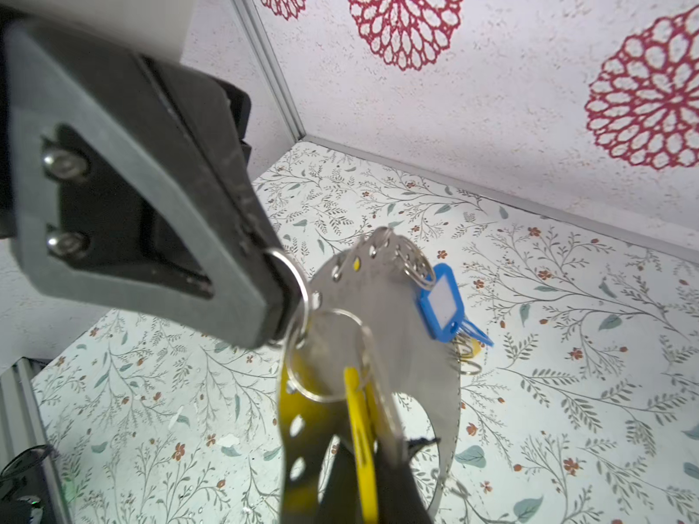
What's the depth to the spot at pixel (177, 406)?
About 457 millimeters.
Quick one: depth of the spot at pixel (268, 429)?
About 398 millimeters.
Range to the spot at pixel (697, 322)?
About 311 millimeters.
